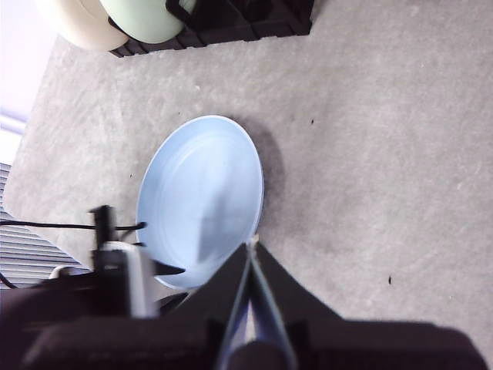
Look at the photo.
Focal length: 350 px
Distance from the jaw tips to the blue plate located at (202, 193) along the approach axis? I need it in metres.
0.279

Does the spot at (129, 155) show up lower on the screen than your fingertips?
no

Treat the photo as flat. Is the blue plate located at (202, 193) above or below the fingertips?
above

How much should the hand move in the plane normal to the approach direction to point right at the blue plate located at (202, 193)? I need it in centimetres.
left 6.1 and down 9.3

